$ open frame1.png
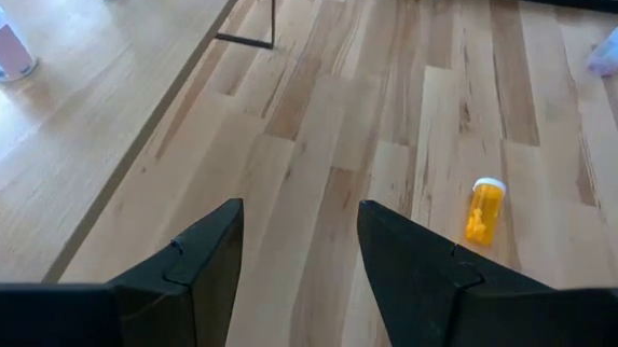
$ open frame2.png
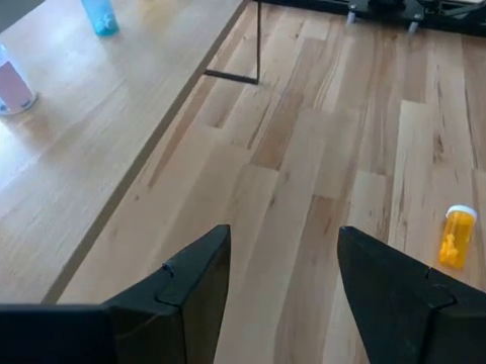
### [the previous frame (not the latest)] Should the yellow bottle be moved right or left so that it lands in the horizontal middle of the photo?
Left

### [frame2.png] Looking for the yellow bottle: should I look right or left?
Right

